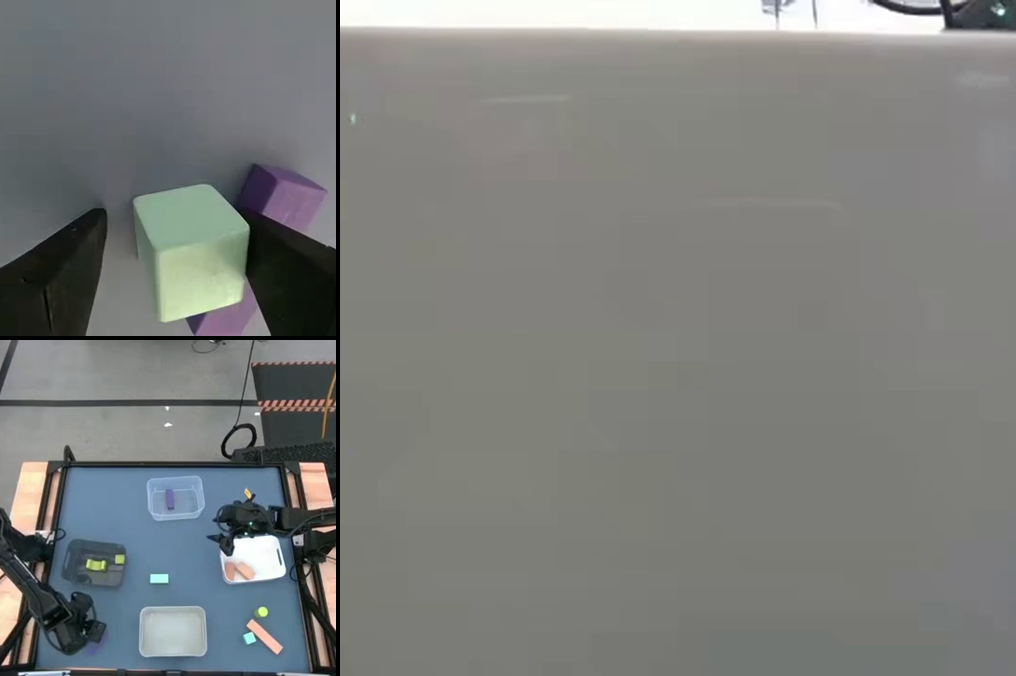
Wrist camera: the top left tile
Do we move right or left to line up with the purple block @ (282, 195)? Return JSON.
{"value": "right"}
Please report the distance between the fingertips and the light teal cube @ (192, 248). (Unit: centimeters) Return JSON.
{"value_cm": 2.5}
